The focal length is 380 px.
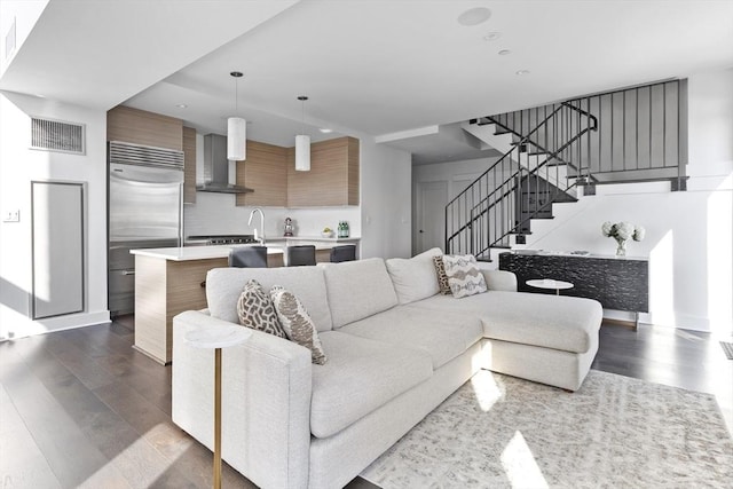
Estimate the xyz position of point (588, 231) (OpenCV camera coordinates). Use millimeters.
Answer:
(2918, -166, 5027)

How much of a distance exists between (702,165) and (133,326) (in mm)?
6730

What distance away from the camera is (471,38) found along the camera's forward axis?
328cm

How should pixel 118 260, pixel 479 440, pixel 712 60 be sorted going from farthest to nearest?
pixel 118 260
pixel 712 60
pixel 479 440

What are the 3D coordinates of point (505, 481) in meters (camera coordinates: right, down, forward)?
(0.63, 1.07, 1.72)

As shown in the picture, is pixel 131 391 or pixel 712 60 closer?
pixel 131 391

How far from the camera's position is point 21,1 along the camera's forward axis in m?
2.86

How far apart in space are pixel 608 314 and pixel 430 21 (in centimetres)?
407

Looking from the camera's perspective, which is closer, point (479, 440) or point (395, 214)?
point (479, 440)

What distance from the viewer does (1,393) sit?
2605 mm

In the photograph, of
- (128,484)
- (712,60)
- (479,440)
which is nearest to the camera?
(128,484)

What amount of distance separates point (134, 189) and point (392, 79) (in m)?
3.50

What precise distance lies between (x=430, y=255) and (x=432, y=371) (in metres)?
1.81

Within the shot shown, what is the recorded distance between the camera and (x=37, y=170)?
4141 mm

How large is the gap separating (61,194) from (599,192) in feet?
21.2

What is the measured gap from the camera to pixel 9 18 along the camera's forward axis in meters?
3.19

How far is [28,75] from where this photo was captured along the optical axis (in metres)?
3.46

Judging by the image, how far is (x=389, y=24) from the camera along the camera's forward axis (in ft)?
9.98

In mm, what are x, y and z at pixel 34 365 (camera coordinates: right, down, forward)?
(-2729, 999, 3143)

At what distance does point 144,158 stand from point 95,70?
1.73 meters

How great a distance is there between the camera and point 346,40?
3.29m

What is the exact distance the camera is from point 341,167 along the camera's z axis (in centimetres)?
641

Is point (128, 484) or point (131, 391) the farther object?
point (131, 391)
